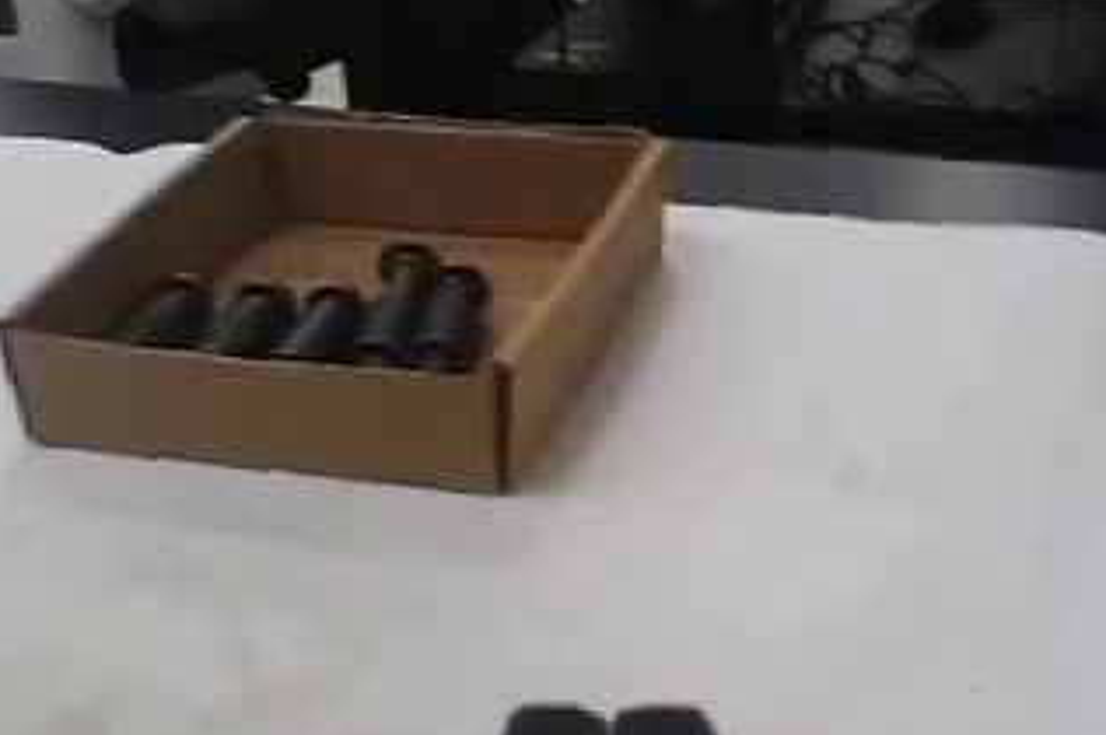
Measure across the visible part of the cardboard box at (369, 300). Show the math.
True span ≈ 16.9 cm
Edge pixels: (46, 282), (626, 315)
Apparent span = √((626 − 46)² + (315 − 282)²) = 581 px
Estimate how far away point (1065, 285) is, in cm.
54.1
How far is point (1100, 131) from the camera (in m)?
2.192
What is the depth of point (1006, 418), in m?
0.476
